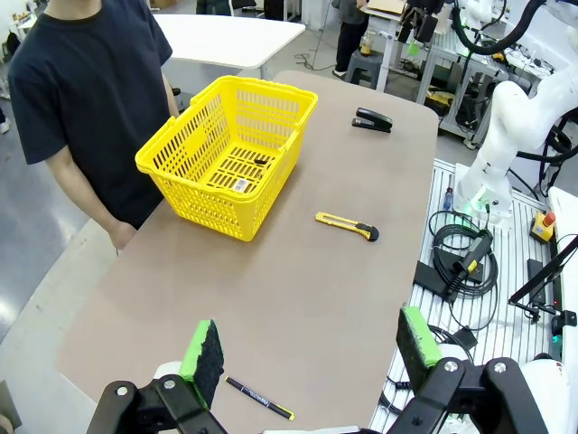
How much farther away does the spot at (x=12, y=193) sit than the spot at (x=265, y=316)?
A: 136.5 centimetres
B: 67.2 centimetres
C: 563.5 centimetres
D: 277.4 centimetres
A
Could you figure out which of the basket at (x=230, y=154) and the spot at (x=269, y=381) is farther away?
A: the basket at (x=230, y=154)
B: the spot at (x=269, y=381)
A
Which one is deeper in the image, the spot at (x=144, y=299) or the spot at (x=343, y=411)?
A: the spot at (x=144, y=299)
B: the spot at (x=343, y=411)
A
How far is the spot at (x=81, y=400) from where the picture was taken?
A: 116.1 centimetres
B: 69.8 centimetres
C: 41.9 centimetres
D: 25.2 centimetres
A
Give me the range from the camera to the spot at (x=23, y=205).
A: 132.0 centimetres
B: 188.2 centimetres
B
